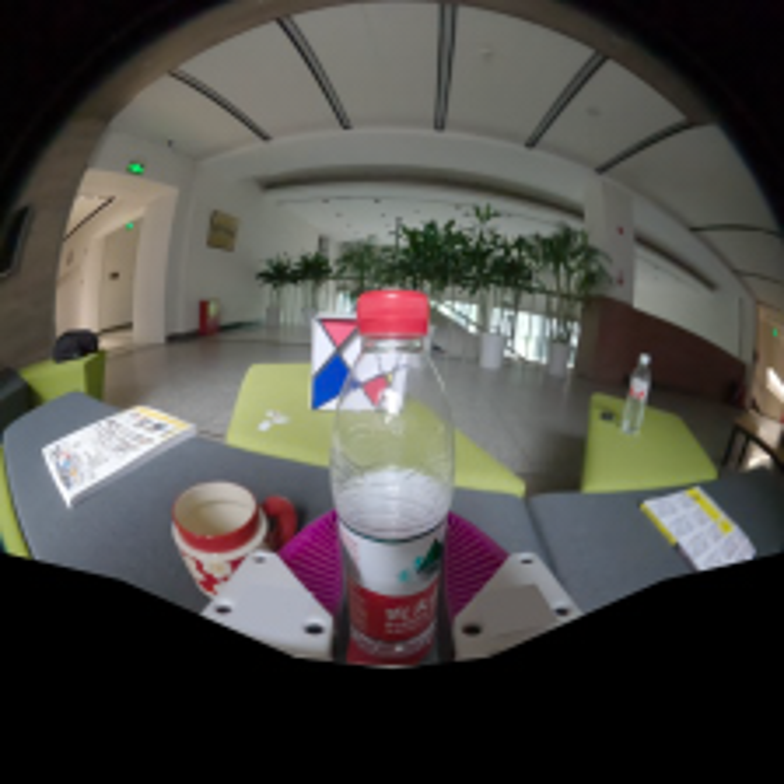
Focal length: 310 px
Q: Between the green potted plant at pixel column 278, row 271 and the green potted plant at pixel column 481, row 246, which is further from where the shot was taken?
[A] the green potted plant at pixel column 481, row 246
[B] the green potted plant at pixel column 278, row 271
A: [B] the green potted plant at pixel column 278, row 271
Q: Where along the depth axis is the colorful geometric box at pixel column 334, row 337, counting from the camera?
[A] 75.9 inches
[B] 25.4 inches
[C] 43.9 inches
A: [B] 25.4 inches
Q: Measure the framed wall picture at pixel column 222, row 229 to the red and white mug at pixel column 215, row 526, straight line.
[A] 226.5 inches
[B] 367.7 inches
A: [A] 226.5 inches
